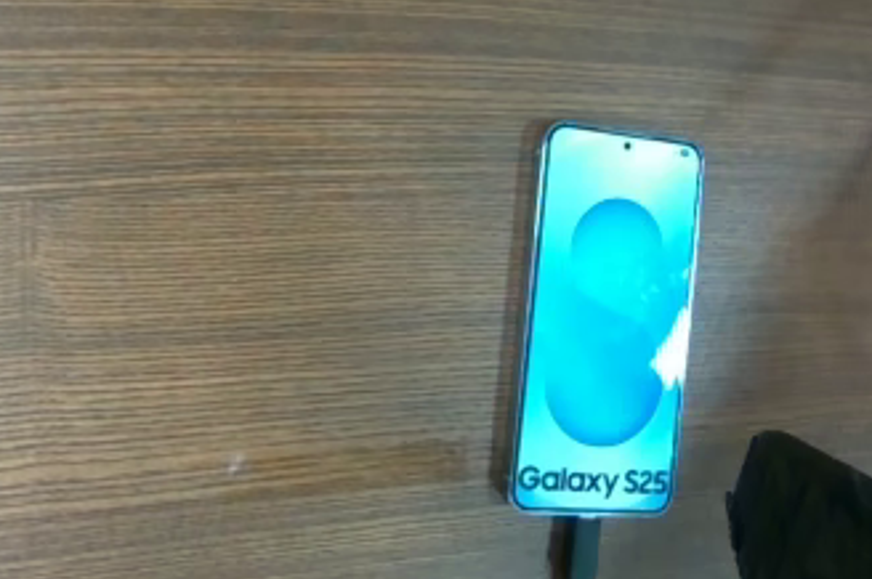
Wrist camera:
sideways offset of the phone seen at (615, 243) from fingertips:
right by 11 cm
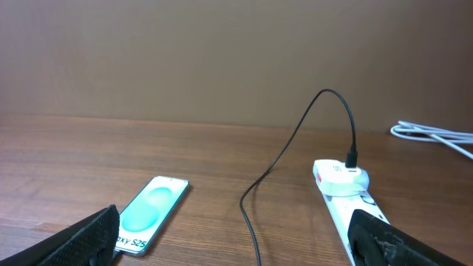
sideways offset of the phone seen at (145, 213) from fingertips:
left by 13 cm
